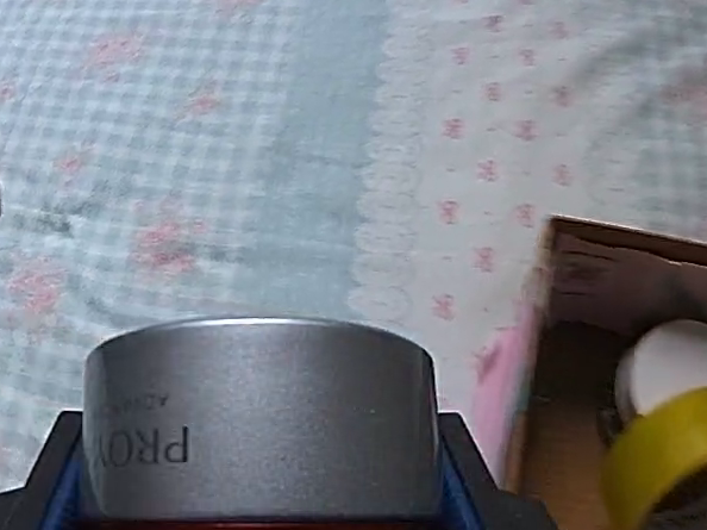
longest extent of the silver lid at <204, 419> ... 5.1 centimeters
